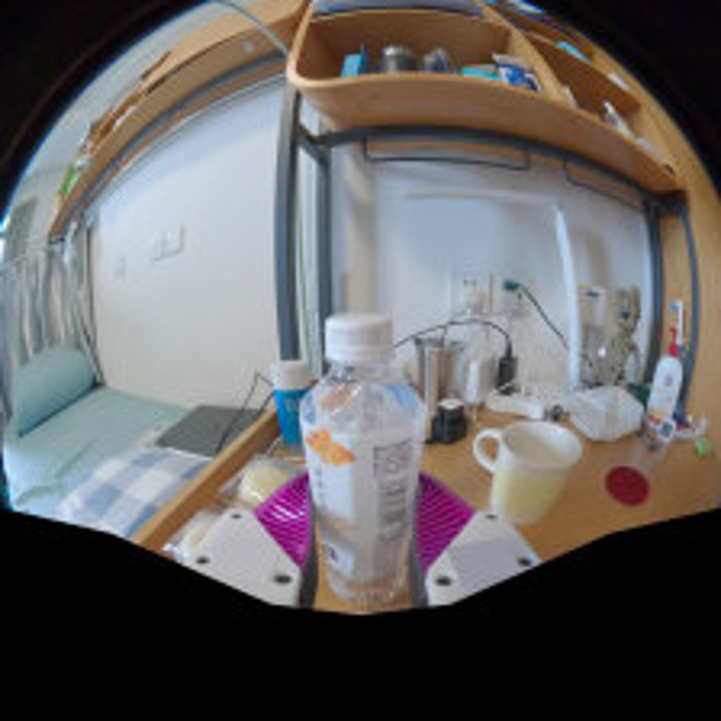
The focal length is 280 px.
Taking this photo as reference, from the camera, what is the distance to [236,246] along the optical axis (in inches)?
24.56

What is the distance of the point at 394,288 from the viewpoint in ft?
1.80

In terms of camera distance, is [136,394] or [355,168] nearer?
[355,168]

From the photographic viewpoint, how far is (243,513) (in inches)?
3.53

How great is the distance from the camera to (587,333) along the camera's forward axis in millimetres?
469

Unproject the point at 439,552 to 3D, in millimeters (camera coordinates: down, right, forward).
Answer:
(63, 25, 73)

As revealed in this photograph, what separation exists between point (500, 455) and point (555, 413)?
0.789 ft

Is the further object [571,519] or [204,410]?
[204,410]

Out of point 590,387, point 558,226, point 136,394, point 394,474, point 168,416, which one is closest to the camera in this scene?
point 394,474

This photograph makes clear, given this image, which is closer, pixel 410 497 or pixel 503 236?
pixel 410 497

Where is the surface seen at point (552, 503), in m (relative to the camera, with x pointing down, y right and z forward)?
(0.140, 0.184, 0.196)

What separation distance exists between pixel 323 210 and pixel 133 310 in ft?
2.67

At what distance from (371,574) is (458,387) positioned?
368 millimetres

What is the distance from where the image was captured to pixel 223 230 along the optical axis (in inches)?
24.37

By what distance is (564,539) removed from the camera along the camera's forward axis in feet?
0.56

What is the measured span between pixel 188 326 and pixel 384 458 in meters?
0.82

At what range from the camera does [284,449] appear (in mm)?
361

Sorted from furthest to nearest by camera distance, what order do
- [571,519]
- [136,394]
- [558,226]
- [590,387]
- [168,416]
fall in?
1. [136,394]
2. [168,416]
3. [590,387]
4. [558,226]
5. [571,519]

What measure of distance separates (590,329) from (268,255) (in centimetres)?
76.9

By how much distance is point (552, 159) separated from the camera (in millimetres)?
340

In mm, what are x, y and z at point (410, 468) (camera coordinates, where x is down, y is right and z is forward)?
(41, 18, 98)

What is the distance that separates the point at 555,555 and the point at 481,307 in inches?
18.10

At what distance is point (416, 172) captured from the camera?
477 millimetres
